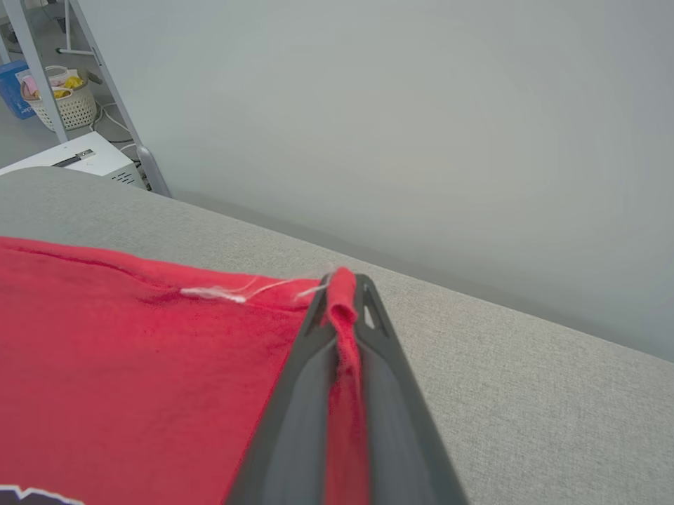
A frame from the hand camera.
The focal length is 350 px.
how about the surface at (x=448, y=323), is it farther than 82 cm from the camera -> No.
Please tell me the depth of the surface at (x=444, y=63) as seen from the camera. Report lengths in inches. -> 15.0 in.
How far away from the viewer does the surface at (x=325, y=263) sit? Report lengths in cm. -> 40.9 cm.
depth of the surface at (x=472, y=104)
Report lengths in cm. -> 39.6 cm.
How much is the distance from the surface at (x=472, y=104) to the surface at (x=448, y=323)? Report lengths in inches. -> 9.9 in.
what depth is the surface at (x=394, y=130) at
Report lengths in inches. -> 18.3 in.
